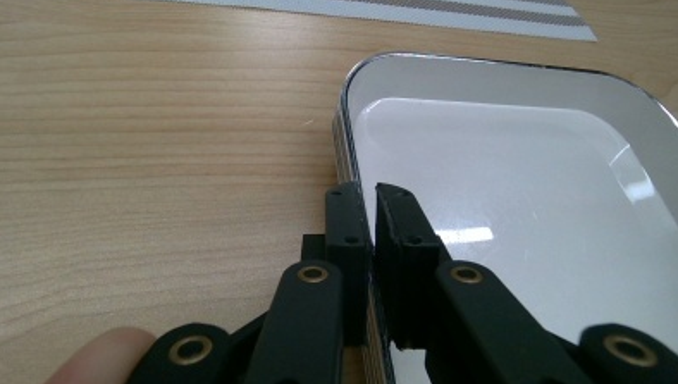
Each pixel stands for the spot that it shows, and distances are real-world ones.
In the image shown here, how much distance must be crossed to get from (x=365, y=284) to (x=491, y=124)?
13.6 cm

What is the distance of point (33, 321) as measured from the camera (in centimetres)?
10.0

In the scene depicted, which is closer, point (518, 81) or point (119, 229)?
point (119, 229)

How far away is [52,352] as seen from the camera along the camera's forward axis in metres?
0.098

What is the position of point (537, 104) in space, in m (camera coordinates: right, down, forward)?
(0.103, -0.046, 0.195)

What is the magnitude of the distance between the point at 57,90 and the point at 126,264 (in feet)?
0.248

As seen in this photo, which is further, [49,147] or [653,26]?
[653,26]

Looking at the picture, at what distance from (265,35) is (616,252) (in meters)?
0.186

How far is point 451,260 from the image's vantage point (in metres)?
0.075

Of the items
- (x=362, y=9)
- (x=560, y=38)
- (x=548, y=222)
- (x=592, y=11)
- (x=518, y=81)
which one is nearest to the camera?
(x=548, y=222)

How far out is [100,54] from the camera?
150 mm

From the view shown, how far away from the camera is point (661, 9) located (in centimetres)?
32.1

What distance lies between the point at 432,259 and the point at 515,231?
0.093 meters

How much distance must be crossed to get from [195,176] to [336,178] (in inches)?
2.08

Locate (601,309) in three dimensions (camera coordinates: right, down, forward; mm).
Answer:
(97, 43, 137)

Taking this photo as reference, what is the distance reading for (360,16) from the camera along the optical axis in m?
0.207

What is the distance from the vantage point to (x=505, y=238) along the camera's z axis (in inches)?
5.81

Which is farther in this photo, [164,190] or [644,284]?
[644,284]

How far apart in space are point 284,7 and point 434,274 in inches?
6.77

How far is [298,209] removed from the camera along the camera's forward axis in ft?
0.453

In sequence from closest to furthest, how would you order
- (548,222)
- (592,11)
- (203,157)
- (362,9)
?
(203,157) → (548,222) → (362,9) → (592,11)

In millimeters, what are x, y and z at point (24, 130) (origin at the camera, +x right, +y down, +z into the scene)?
(-108, -21, 126)

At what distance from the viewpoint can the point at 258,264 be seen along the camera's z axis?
0.124 m
